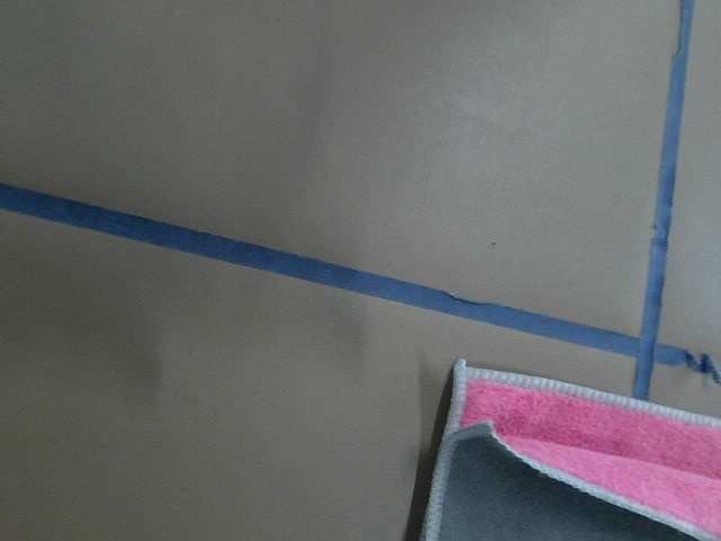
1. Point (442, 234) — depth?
Around 9.7 in.
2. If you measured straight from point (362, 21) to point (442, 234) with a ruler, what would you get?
Around 4.2 in.
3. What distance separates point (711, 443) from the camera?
Around 10.4 in.
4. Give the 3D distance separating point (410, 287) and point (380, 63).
Around 4.2 in.
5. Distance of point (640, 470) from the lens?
Around 9.6 in.
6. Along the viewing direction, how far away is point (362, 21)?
Around 9.8 in.
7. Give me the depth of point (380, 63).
Around 9.8 in.
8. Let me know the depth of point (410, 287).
Around 9.5 in.
